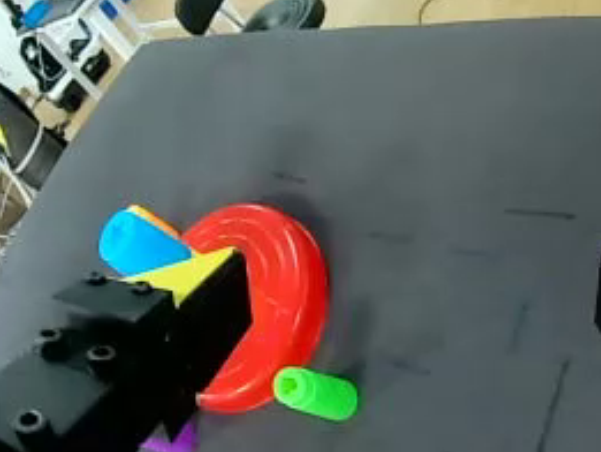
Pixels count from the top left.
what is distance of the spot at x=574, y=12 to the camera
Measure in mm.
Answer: Roughly 1195 millimetres from the viewpoint.
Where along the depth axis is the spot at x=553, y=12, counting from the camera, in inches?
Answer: About 48.8 inches from the camera.
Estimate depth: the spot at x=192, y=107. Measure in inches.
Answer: Approximately 23.8 inches.
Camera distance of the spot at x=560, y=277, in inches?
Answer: Estimated at 10.0 inches.
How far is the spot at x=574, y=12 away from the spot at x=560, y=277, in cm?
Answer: It comes to 133.4 centimetres.
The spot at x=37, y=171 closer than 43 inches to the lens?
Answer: No.
